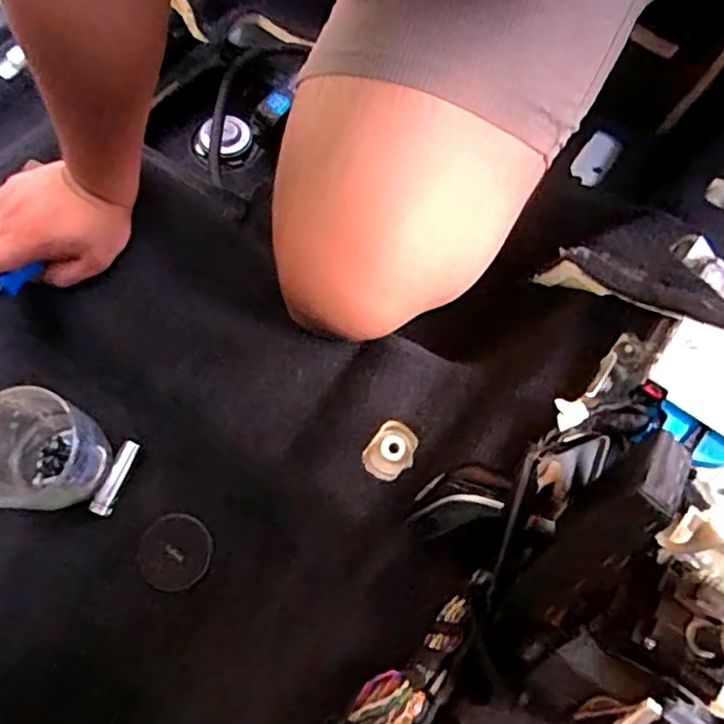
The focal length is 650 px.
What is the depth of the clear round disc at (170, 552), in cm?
53.4
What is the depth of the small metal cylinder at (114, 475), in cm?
55.6
